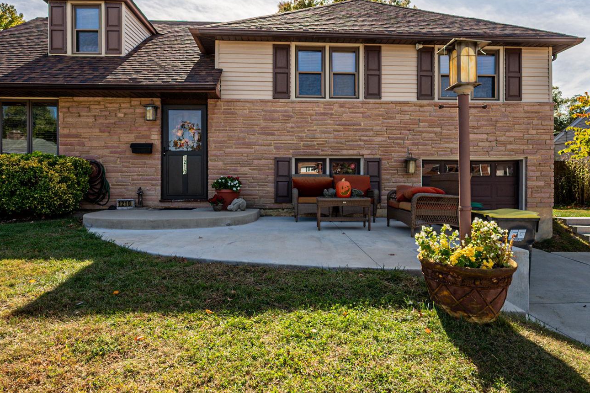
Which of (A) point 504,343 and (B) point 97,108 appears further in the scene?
(B) point 97,108

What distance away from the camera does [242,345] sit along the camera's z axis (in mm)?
2590

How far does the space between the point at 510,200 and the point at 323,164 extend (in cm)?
497

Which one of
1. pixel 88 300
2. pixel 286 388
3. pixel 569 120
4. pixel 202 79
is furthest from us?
pixel 569 120

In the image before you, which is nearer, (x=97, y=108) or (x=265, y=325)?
(x=265, y=325)

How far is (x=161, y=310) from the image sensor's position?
122 inches

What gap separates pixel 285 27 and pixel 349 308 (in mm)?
7297

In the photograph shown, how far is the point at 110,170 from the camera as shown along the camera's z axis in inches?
343

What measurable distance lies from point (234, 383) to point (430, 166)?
813 cm

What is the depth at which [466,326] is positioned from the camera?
2.94 m

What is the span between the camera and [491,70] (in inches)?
354

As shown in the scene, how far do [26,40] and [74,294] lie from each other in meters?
9.93

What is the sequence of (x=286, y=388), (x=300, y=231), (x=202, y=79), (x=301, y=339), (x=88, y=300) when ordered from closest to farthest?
(x=286, y=388)
(x=301, y=339)
(x=88, y=300)
(x=300, y=231)
(x=202, y=79)

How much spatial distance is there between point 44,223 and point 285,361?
669 cm

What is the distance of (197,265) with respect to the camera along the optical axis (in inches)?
167

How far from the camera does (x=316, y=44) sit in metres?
8.76

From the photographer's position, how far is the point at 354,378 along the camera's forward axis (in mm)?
2276

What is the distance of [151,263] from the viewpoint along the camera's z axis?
4288 mm

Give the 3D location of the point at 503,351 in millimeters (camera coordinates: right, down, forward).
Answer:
(1537, 1132, 2672)

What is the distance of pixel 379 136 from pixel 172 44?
21.2 ft

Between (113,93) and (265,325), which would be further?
(113,93)

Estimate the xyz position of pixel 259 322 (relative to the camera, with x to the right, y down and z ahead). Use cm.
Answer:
(-28, 100, 292)

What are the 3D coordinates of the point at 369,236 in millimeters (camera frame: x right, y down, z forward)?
(1284, 659, 6150)
